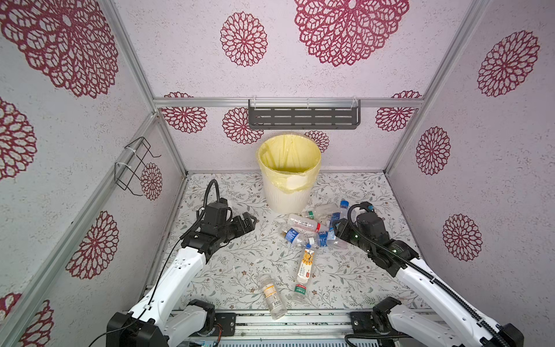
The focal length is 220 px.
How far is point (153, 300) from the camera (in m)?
0.432
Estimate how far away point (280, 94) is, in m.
0.941
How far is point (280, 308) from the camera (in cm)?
76.2
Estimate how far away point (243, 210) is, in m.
1.066
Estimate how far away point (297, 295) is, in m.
0.784
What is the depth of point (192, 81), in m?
0.891
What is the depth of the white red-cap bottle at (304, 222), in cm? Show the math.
True size ≈ 15.4 cm
Edges: (288, 217), (321, 226)
Size in pixels = √((321 − 288)² + (226 − 217)²) = 34 px
Depth = focal length × true size ÷ size in pixels = 220 × 15.4 ÷ 34 = 99.6 cm
